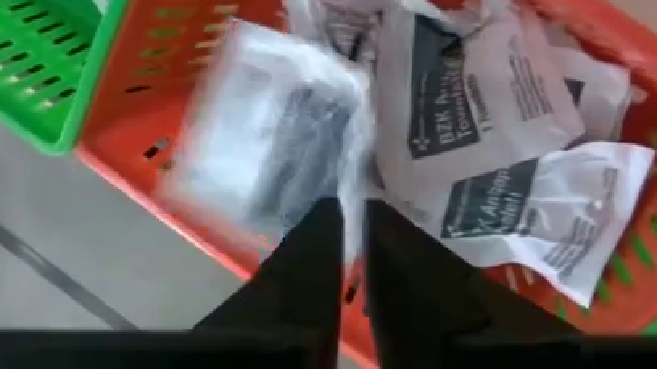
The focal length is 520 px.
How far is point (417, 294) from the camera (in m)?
0.07
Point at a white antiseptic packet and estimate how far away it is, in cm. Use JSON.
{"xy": [272, 153], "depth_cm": 12.5}
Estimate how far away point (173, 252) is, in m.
1.41
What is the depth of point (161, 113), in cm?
16.8
